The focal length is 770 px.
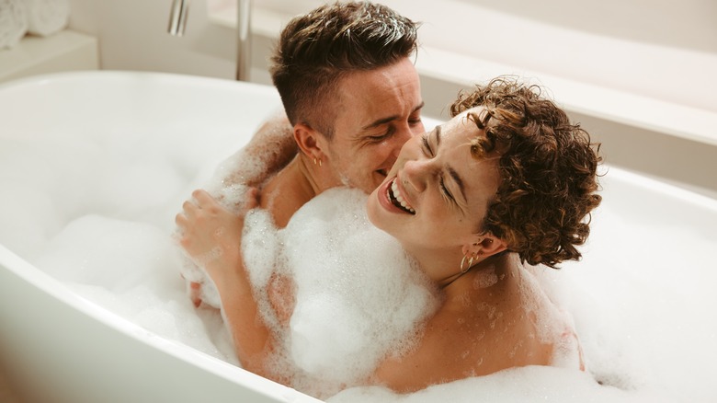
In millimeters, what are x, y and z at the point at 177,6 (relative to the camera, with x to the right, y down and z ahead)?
(-475, -512, 2037)

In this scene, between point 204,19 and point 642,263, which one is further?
point 204,19

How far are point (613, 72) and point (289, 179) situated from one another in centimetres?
119

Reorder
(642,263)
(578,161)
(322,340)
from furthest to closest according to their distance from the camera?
1. (642,263)
2. (322,340)
3. (578,161)

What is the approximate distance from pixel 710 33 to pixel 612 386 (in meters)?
1.21

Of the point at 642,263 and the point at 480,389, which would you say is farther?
the point at 642,263

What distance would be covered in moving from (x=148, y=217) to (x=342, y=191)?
0.70m

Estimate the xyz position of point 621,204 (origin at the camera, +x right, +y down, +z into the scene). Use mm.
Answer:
(702, 9, 2062)

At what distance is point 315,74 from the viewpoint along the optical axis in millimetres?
1604

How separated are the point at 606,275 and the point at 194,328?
3.31 ft

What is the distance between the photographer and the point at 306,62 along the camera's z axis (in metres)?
1.61

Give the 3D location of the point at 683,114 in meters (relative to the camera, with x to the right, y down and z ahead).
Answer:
(0.96, -0.26, 2.28)

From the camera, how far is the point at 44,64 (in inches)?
98.9

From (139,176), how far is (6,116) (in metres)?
0.39

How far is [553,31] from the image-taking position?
8.00 ft

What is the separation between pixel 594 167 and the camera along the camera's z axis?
1.27 m

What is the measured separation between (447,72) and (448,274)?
1.05 metres

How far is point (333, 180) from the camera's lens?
1.71 m

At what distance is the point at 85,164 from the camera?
7.30 feet

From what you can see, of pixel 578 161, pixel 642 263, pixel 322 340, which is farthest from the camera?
pixel 642 263

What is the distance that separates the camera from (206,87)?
236cm

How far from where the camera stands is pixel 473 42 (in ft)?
8.43

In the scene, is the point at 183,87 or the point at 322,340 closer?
the point at 322,340
